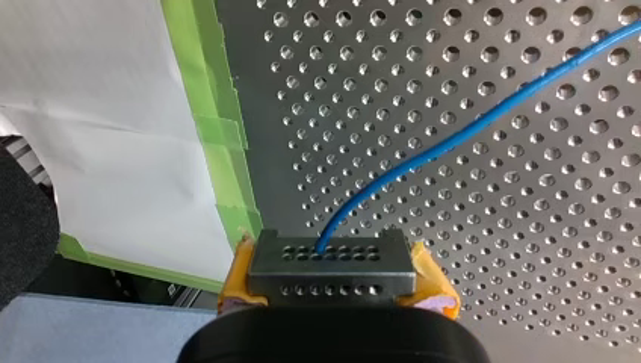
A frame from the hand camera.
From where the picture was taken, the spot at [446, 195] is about 32.0 cm away.
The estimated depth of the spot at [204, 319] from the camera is 51.6 cm.
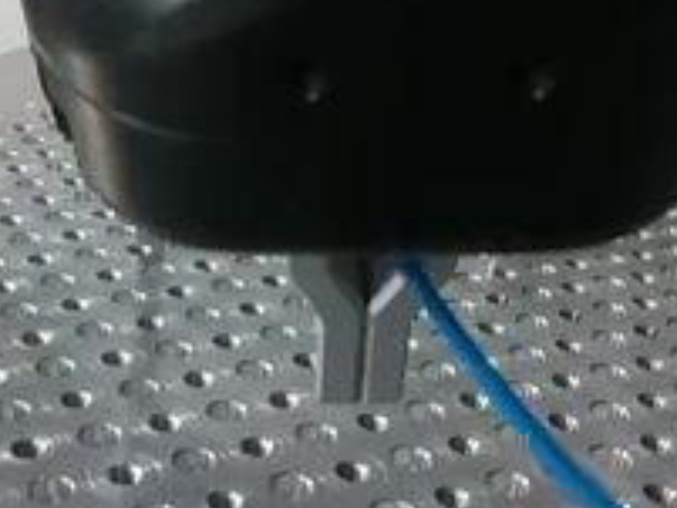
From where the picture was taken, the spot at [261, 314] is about 26.0 cm away.
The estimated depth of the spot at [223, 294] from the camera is 26.7 cm.
